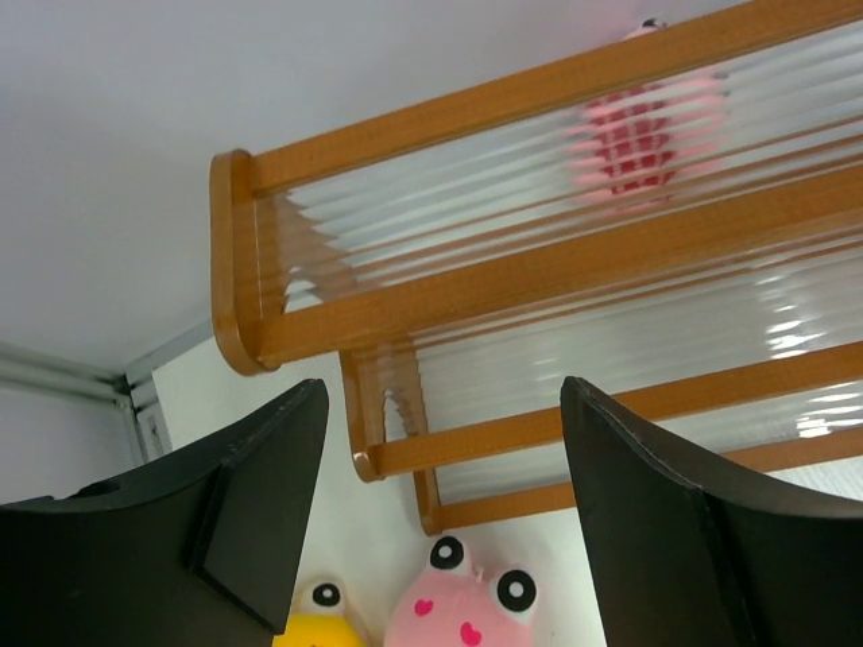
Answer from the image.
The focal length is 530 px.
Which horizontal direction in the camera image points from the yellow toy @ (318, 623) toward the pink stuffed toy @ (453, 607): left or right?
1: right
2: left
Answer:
1
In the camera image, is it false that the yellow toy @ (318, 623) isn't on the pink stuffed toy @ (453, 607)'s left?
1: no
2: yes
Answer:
2
